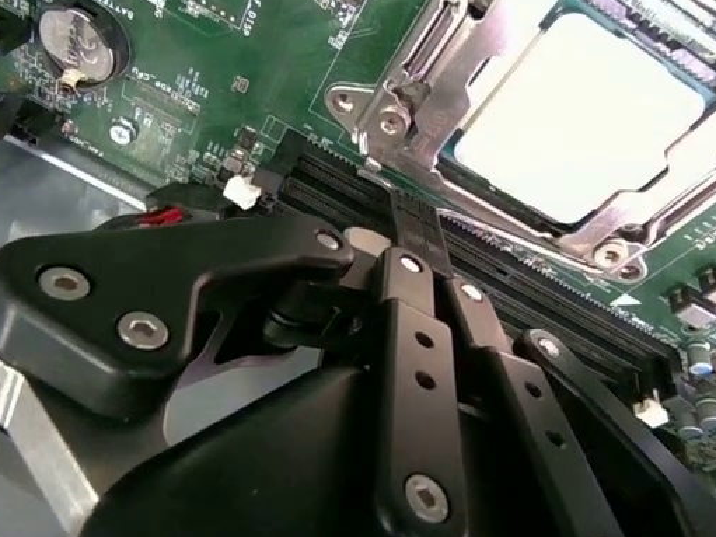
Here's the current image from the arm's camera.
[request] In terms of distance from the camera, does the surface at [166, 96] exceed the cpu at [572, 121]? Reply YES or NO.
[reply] YES
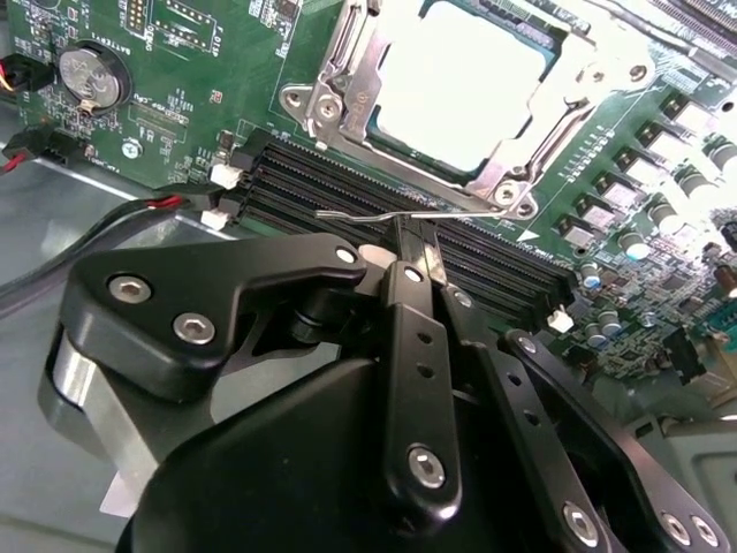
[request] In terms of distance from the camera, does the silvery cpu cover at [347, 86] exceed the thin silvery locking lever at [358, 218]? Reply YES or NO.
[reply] NO
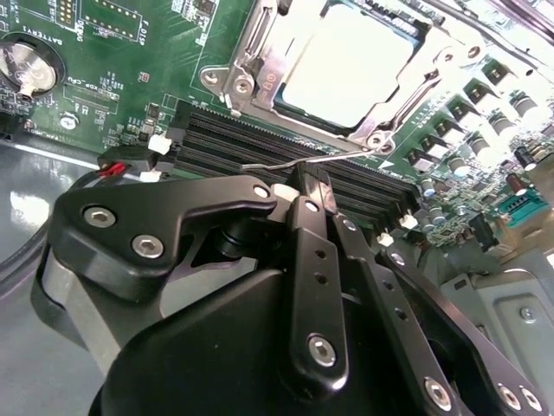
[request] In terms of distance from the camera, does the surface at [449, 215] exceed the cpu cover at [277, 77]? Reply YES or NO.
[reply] YES
